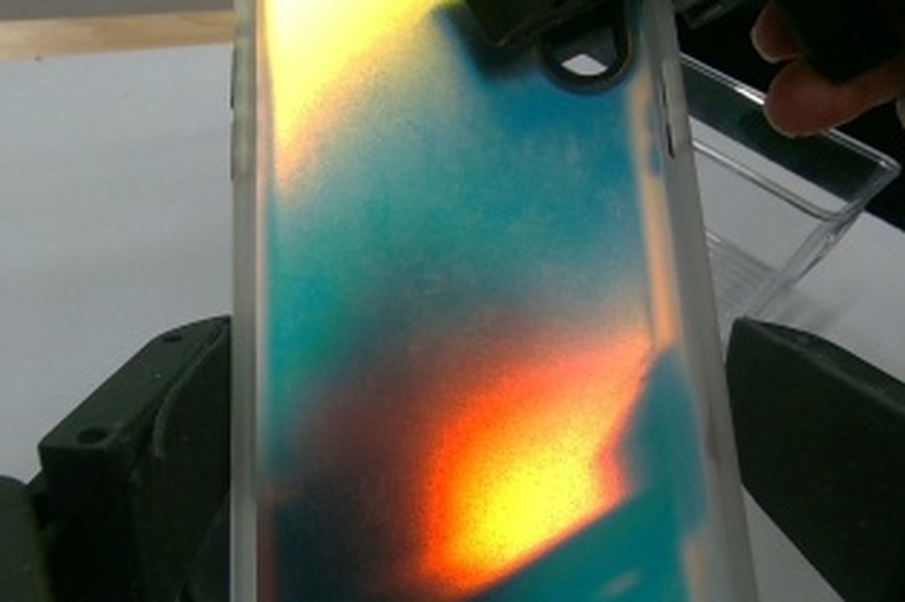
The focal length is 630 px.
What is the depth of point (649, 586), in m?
0.080
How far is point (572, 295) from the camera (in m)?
0.090
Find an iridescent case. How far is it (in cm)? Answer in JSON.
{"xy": [488, 534], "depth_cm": 8.3}
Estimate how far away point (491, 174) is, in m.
0.095
